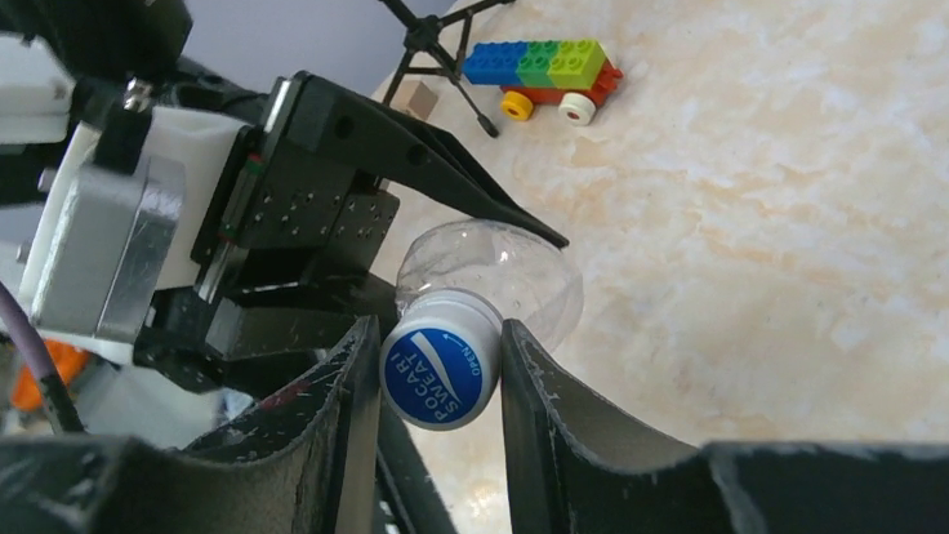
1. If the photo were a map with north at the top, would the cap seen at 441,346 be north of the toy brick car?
No
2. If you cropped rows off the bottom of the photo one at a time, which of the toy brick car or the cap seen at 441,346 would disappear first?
The cap
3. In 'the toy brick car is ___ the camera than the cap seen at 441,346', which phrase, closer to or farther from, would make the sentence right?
Farther from
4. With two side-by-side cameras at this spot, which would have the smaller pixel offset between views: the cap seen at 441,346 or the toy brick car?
The toy brick car
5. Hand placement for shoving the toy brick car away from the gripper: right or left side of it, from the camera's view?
Left
